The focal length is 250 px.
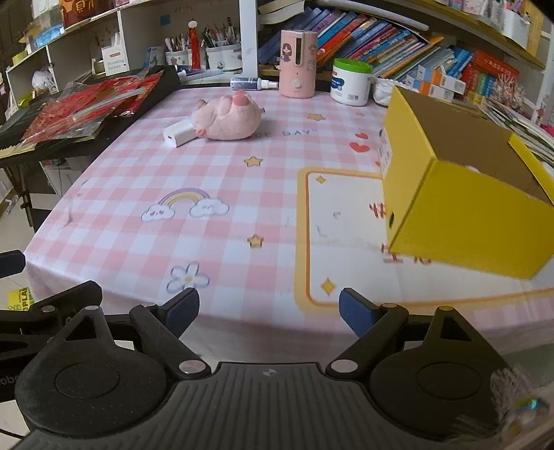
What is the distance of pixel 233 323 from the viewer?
20.9 cm

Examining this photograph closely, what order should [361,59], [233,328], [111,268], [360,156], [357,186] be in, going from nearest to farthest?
[233,328], [111,268], [357,186], [360,156], [361,59]

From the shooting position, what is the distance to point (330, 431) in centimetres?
3.6

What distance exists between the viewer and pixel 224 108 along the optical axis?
351mm

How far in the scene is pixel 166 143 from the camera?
407 millimetres

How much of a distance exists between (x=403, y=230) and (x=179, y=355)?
8.90 inches

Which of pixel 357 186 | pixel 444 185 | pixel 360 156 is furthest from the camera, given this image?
pixel 360 156

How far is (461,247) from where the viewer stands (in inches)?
8.35

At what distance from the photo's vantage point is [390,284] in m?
0.227

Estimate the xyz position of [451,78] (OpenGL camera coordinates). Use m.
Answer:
(0.522, 0.430, -0.496)

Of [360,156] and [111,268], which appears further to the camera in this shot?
[360,156]

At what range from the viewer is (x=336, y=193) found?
31.4 centimetres

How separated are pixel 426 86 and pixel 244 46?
0.504 m

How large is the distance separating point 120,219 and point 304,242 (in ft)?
0.732

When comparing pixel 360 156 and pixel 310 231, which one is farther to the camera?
pixel 360 156

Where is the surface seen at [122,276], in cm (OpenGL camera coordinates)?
(-14.7, -4.7, -23.2)

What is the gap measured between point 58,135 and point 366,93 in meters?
0.672

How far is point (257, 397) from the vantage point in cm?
4.7

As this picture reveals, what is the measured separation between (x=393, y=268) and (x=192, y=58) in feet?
2.203

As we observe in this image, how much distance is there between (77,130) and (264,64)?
526 mm

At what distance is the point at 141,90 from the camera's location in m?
0.462

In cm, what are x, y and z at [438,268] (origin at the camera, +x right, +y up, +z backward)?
(18.7, -4.2, -23.5)

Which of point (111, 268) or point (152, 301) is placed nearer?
point (152, 301)
